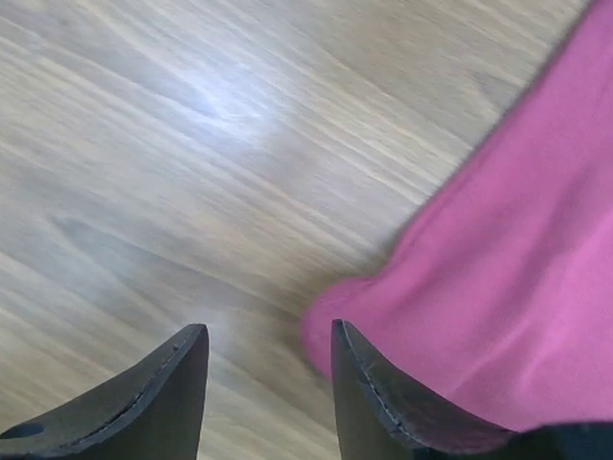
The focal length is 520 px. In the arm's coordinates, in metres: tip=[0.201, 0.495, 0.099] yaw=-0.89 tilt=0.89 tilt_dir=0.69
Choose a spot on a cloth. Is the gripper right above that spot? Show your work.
Cloth: pixel (537, 297)
Where the gripper would land: (278, 316)
Offset right in the picture ≈ 0.107 m
Offset up in the picture ≈ 0.007 m
Picture right, in the arm's axes = (cos(yaw), sin(yaw)) = (cos(-0.89), sin(-0.89)) = (0.629, -0.777)
Picture up, in the arm's axes = (-sin(yaw), cos(yaw)) = (0.777, 0.629)
Move = offset right × picture right + offset up × picture up = 0.107 × (0.629, -0.777) + 0.007 × (0.777, 0.629) = (0.073, -0.079) m
Target = tip + move = (0.201, 0.495) + (0.073, -0.079) = (0.274, 0.416) m
Distance to move = √(0.073² + (-0.079)²) = 0.108 m
Lined up (within 0.02 m)? 0.108 ≥ 0.02, so no
